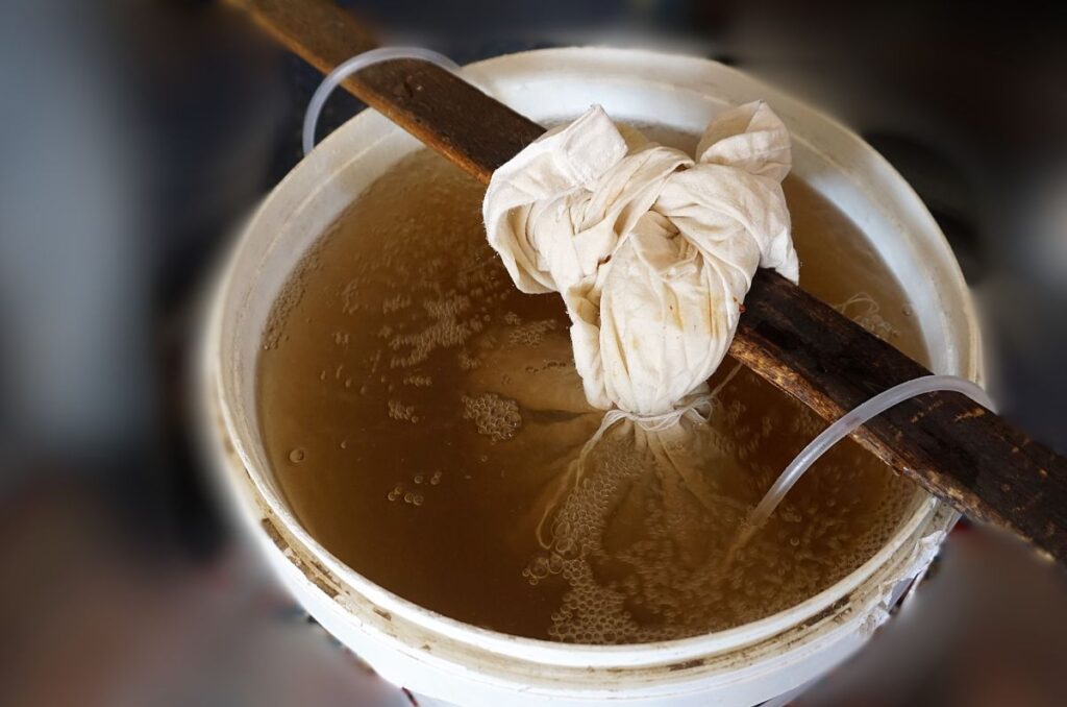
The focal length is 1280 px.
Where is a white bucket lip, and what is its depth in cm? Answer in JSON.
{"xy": [541, 645], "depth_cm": 51.8}
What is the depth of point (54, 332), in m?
0.72
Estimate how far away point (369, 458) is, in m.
0.64
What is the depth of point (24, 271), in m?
0.73
